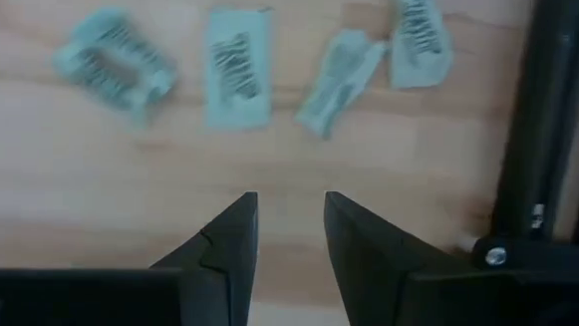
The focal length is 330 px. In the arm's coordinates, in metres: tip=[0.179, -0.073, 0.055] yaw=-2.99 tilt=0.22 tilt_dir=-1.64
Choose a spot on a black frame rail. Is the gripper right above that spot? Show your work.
Black frame rail: at (539, 117)
Spot straight below the gripper: (273, 162)
Gap right in the image ≈ 0.147 m
Gap up in the image ≈ 0.026 m
Image right, in the arm's axes = (cos(yaw), sin(yaw)) = (cos(-2.99), sin(-2.99)) = (-0.989, -0.151)
Image up, in the arm's axes = (-sin(yaw), cos(yaw)) = (0.151, -0.989)
Move = gap right · image right + gap up · image up = 0.147 · (-0.989, -0.151) + 0.026 · (0.151, -0.989) = (-0.141, -0.048) m
New position = tip + move = (0.179, -0.073) + (-0.141, -0.048) = (0.038, -0.121) m
Length of the move = √((-0.141)² + (-0.048)²) = 0.149 m
Lined up (within 0.02 m)? 0.149 ≥ 0.02, so no
